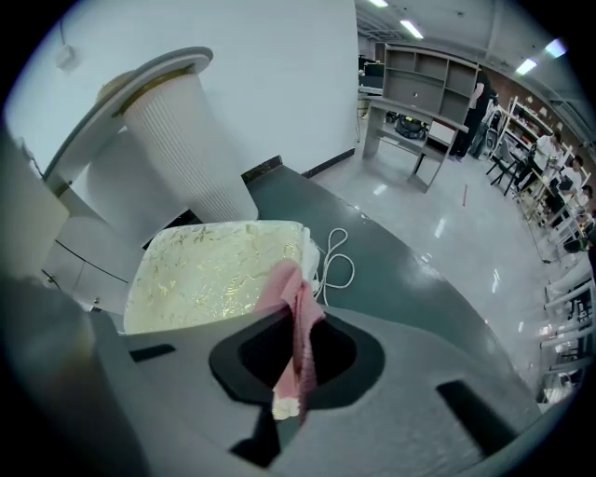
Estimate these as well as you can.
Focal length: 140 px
Straight-line distance, the spot at pixel column 188, row 206 to the white ribbed column at pixel column 186, row 140: two hundred ninety-five millimetres.
Relative to the camera, the spot at pixel column 371, row 279 sits at a depth of five hundred thirty millimetres.
From the look of it, the white ribbed column at pixel column 186, row 140 is three hundred eight millimetres from the camera.
Checking the spot at pixel column 222, row 309 against the spot at pixel column 409, row 208, the farther from the camera turns out to be the spot at pixel column 409, row 208.
The distance from the camera to the spot at pixel column 188, row 206 exceeds that to the spot at pixel column 186, row 171 by one hundred thirty-eight millimetres.
The camera sees the spot at pixel column 323, row 188 at a depth of eight hundred sixty-nine millimetres.
Measured from the camera, the spot at pixel column 374, row 183 is one thousand three hundred millimetres away.
